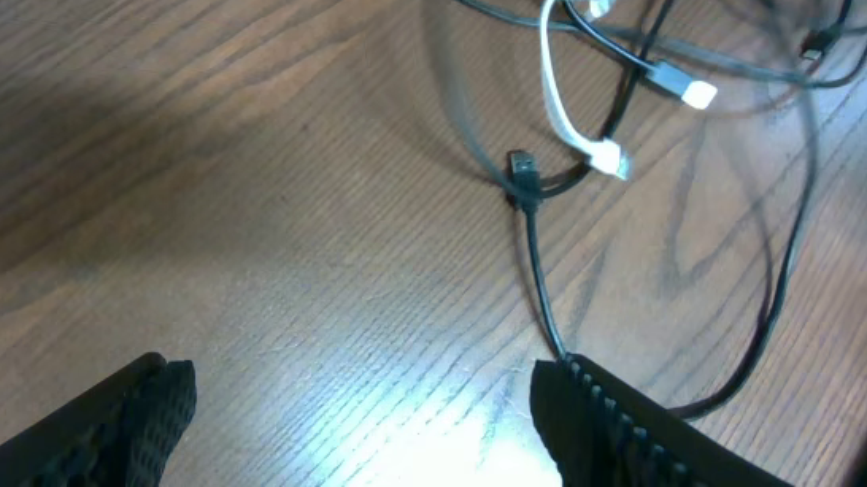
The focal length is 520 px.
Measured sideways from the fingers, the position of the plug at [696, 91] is 20.8 cm right.
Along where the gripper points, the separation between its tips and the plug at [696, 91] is 25.0 cm.
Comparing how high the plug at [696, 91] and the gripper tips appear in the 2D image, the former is higher.
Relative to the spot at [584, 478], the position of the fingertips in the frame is higher.
